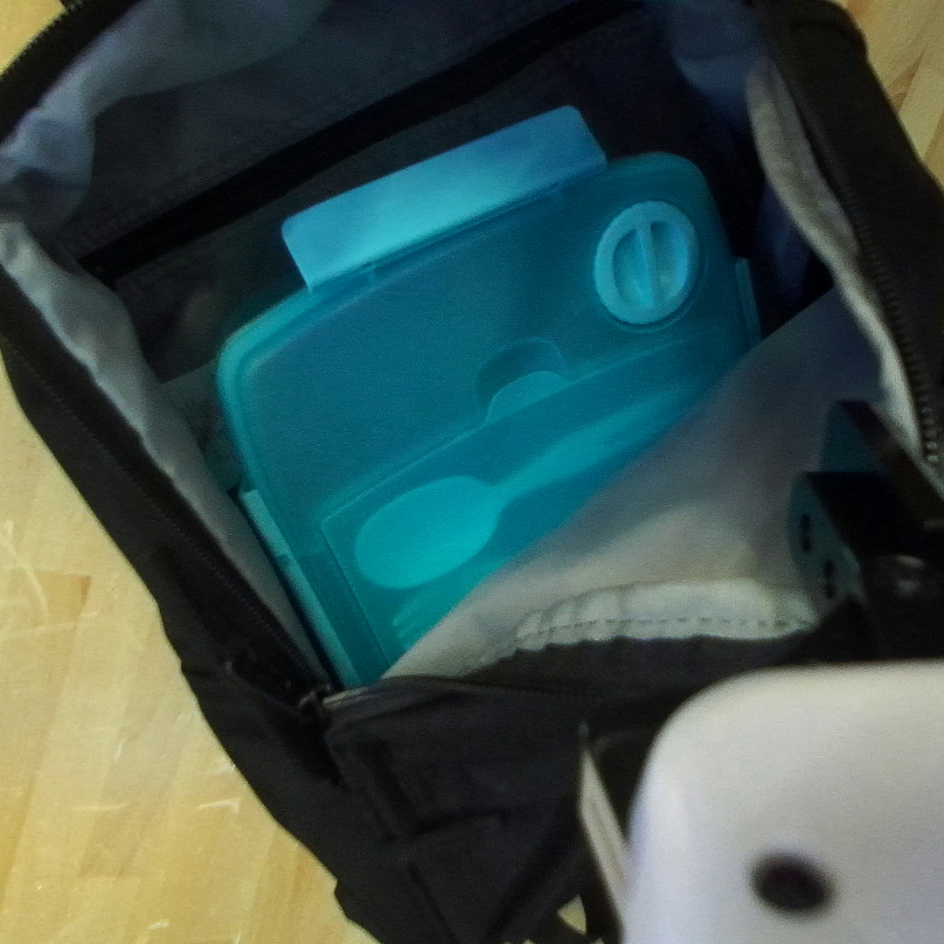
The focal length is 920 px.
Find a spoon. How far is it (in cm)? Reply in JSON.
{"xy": [430, 529], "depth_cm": 32.0}
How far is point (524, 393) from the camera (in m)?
0.32
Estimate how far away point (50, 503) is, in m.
0.36
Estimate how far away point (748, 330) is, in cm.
34.7
